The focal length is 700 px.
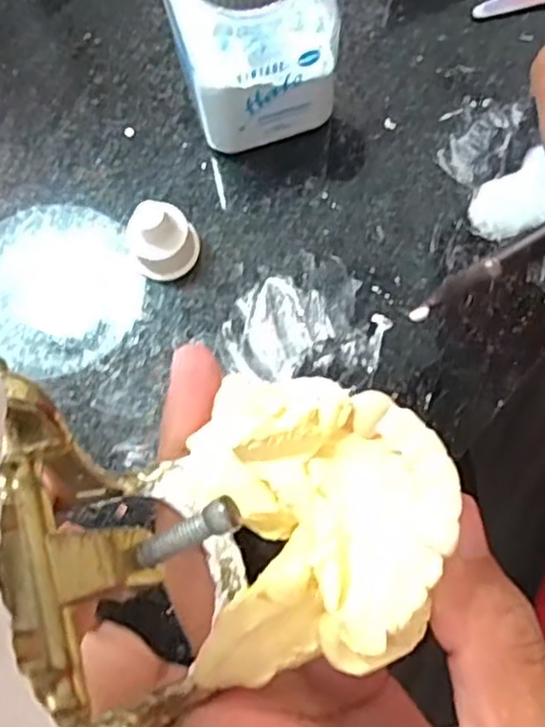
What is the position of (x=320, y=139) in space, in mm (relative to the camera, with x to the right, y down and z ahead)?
(15, -70, 214)

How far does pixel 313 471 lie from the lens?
0.488 ft

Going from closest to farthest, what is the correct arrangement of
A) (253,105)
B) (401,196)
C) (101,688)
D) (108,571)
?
(108,571), (101,688), (253,105), (401,196)

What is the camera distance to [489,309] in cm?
20.2

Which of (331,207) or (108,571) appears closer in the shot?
(108,571)

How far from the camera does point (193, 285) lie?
207 mm

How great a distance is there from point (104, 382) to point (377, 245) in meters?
0.09

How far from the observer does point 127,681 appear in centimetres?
15.1

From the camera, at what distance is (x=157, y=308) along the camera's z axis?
0.675 feet

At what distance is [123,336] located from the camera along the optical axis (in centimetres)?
20.4

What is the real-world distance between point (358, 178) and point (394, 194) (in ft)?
0.04

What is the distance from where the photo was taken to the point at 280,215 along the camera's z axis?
21.0cm

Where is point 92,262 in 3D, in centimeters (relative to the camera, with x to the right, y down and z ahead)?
(-5.4, -3.0, 20.9)

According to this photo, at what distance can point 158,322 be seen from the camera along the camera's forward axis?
205mm

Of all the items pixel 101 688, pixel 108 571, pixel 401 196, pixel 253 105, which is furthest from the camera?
pixel 401 196

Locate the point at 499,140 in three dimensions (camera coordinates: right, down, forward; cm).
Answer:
(7.1, -7.0, 21.2)

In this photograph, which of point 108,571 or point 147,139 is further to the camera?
point 147,139

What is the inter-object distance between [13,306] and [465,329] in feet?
0.43

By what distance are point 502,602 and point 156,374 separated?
10.8 centimetres

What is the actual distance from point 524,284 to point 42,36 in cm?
17.4

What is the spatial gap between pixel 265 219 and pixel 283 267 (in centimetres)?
1.6

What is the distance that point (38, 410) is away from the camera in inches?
4.78
